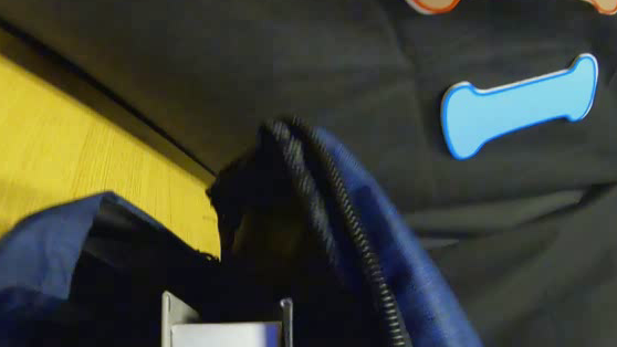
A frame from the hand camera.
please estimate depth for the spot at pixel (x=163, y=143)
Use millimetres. Approx. 380mm
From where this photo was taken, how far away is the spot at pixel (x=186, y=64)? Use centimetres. Approx. 27.9cm
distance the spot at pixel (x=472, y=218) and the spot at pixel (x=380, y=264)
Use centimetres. Approx. 59.0cm
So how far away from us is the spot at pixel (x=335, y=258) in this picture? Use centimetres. Approx. 10.5cm
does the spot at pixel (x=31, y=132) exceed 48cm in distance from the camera No
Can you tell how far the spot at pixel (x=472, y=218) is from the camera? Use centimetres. Approx. 61.5cm
